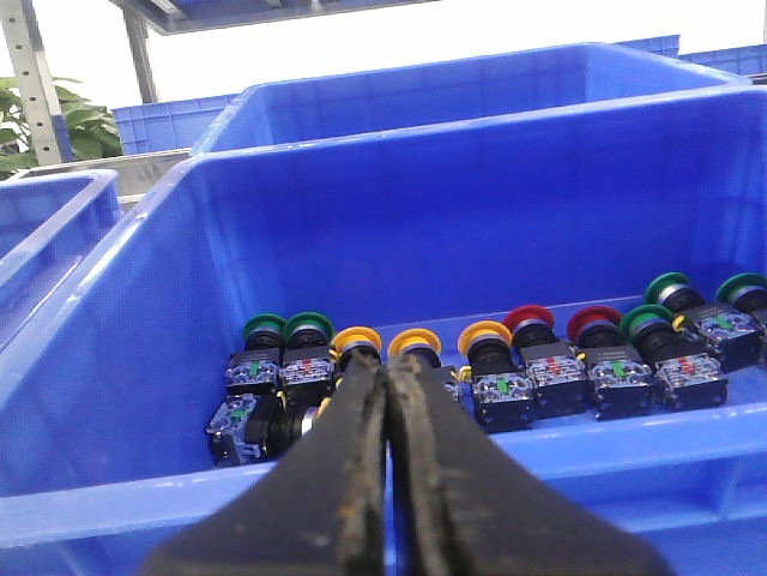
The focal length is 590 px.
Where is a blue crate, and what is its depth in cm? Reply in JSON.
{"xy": [296, 111], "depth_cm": 72.6}
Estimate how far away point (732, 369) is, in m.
0.39
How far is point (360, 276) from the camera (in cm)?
46.2
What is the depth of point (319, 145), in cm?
41.7
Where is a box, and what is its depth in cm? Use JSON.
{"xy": [36, 263], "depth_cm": 30.1}
